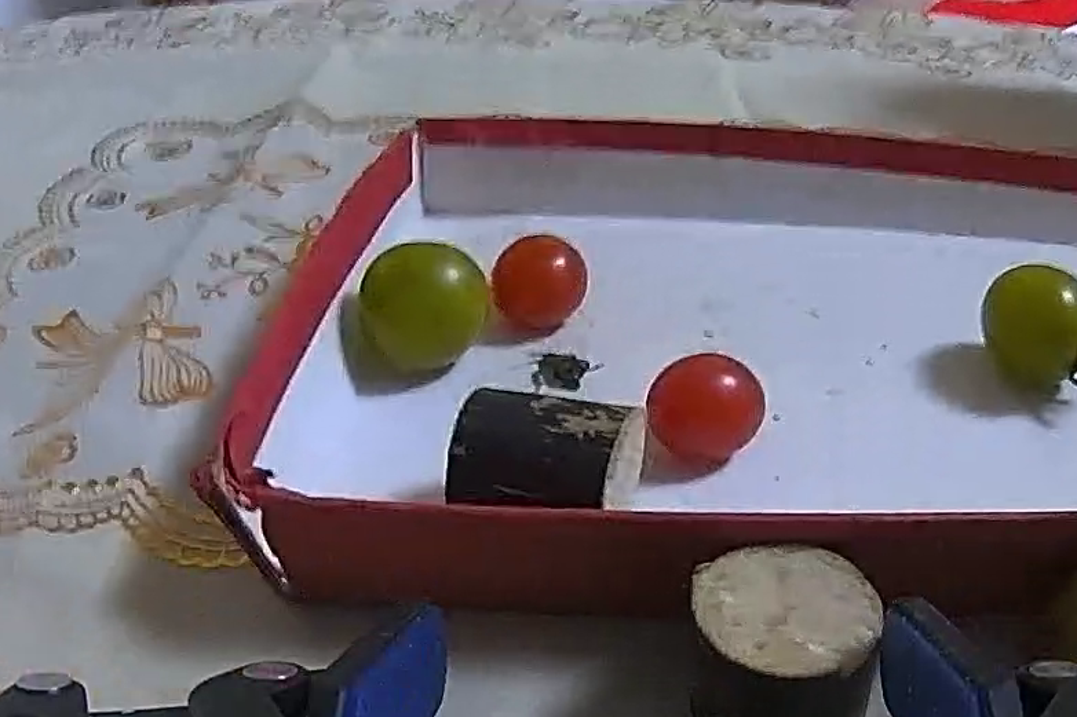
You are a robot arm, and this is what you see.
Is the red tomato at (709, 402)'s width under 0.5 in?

no

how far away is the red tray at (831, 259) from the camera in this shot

13 in

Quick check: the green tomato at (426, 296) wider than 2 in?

no

